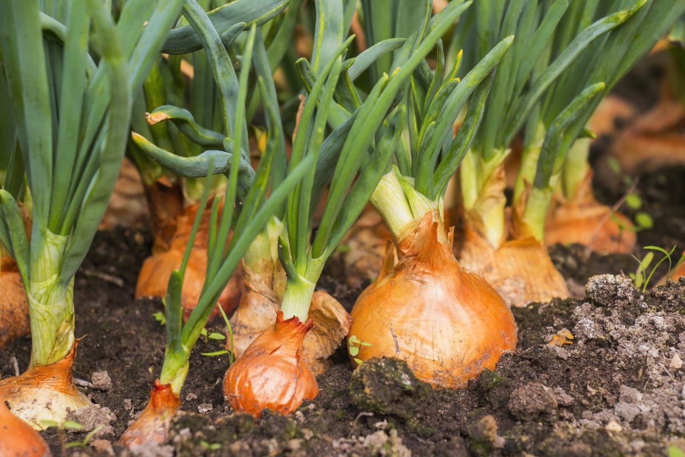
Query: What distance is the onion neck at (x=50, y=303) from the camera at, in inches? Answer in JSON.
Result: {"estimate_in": 18.3}
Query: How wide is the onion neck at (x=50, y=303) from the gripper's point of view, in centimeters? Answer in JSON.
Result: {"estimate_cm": 2.1}
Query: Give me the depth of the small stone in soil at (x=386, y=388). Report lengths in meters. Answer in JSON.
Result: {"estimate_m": 0.437}
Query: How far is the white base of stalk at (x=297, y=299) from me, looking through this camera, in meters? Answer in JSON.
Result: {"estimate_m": 0.476}
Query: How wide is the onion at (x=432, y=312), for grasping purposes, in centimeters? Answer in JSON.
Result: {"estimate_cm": 7.2}
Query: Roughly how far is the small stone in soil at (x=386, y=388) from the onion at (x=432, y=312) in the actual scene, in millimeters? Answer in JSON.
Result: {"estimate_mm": 52}
